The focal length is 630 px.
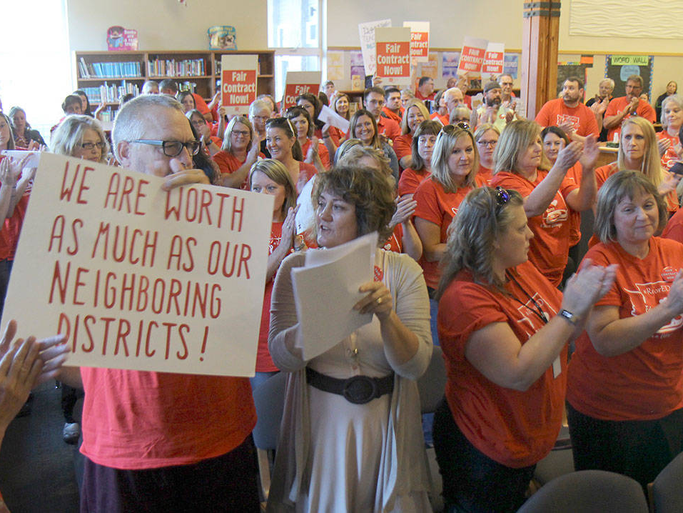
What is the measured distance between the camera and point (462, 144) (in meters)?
3.44

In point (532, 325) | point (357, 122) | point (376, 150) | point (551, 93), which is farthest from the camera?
point (551, 93)

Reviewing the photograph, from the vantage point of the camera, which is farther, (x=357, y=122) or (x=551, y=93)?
(x=551, y=93)

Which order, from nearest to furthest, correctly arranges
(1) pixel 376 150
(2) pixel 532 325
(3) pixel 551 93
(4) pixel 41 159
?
(4) pixel 41 159 < (2) pixel 532 325 < (1) pixel 376 150 < (3) pixel 551 93

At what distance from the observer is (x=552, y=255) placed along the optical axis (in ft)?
10.8

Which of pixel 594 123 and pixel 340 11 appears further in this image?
pixel 340 11

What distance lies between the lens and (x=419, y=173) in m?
4.23

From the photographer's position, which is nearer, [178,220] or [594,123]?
[178,220]

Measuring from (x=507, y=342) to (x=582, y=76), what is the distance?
14.0m

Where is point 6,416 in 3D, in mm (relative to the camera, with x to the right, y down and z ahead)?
(-622, 296, 1165)

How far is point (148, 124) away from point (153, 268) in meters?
0.37

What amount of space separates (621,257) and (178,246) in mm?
1554

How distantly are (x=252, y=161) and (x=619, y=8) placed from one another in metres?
12.8

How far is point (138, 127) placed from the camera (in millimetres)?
1443

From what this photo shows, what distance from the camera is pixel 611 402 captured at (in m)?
2.09

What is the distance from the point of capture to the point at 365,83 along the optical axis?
12936 millimetres

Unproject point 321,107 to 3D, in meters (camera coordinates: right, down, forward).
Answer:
(-0.22, -1.61, 6.81)

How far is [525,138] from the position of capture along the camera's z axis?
335 cm

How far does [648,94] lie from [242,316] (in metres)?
15.5

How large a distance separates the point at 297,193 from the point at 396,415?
1.63 meters

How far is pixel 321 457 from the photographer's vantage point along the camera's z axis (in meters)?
1.70

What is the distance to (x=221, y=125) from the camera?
23.0 feet

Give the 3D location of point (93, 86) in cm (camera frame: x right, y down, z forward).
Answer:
(-433, -296, 1099)
